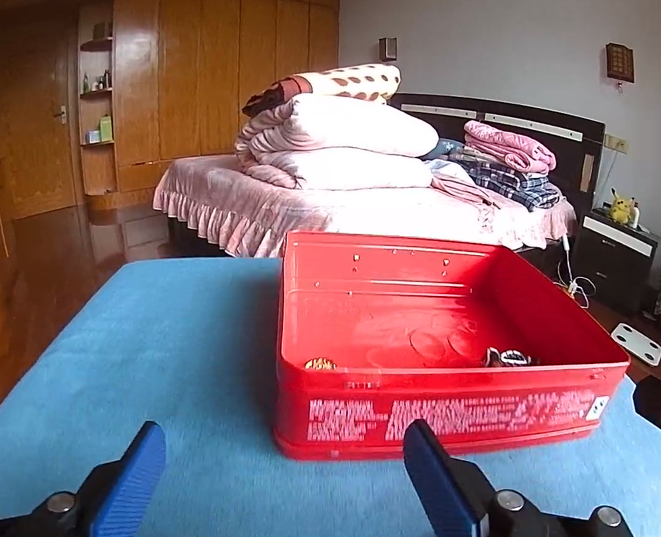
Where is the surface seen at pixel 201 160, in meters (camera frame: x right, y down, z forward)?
(-0.695, -0.614, 1.967)

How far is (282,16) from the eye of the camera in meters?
3.18

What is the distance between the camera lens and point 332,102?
113.4 centimetres

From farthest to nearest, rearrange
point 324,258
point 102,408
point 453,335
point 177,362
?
point 324,258 > point 453,335 > point 177,362 > point 102,408

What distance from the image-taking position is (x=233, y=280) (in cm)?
41.4

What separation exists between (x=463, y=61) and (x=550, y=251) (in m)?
1.73

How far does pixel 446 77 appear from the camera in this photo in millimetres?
2756

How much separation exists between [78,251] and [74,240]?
12.29 inches

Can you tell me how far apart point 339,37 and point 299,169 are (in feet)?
10.80

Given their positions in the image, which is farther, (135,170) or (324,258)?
(135,170)

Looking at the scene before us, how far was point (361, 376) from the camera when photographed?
0.18 meters

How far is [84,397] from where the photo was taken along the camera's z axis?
220 millimetres

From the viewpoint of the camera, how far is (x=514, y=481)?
18.6 centimetres

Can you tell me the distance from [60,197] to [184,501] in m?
3.82

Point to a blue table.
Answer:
(191,397)

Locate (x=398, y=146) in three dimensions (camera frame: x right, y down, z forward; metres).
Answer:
(0.252, -0.449, 1.328)

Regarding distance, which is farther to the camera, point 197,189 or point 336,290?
point 197,189

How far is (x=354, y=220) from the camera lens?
1021 mm
